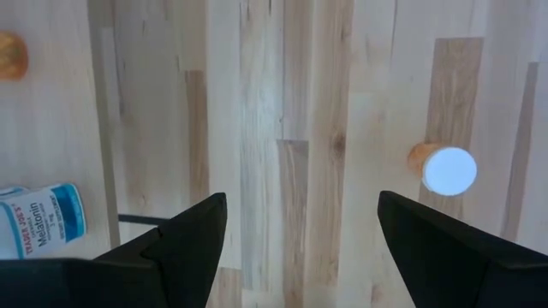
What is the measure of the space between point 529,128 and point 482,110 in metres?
0.050

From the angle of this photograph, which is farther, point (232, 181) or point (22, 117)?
point (232, 181)

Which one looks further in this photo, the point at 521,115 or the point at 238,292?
the point at 238,292

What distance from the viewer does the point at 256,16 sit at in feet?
1.064

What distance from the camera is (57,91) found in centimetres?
22.3

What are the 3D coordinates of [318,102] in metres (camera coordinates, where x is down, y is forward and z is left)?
(-0.064, 0.326, -0.048)

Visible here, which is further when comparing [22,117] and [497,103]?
[497,103]

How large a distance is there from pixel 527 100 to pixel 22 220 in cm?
45.7

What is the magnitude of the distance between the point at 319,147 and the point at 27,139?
284mm

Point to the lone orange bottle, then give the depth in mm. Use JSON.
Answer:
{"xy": [445, 169], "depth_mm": 244}

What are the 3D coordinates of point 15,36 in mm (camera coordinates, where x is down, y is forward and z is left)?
(-98, 222, 211)

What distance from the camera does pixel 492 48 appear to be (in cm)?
28.3

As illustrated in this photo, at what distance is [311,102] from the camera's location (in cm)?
32.7

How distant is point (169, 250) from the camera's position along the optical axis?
6.4 centimetres

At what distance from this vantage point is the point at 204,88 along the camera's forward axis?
351mm

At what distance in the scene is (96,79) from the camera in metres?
0.218

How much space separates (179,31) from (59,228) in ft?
0.835

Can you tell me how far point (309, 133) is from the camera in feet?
1.093
